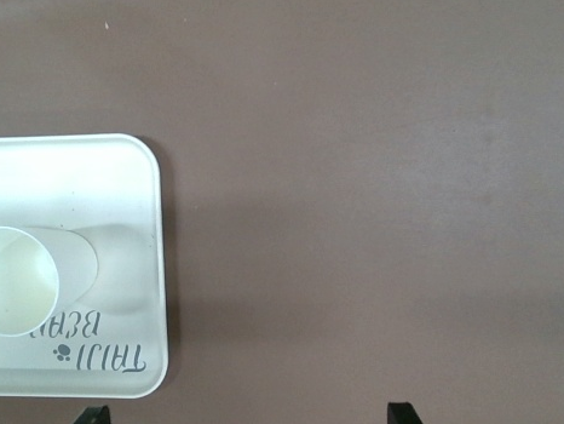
**In this picture, how far from the camera is the tray at pixel [151, 264]? Tell me briefly.**
Somewhere near 391 millimeters.

**Measure how far the tray at pixel [151, 264] and the spot at [427, 247] are from each other. Tell me briefly.**
It's about 228 millimeters.

**In this picture, how far from the camera is the spot at [315, 259]? Tell me briefly.**
Its depth is about 384 millimeters.

**What's the z-distance of the spot at [327, 343] from the camera? Tell me briefly.**
That's 385 millimeters.

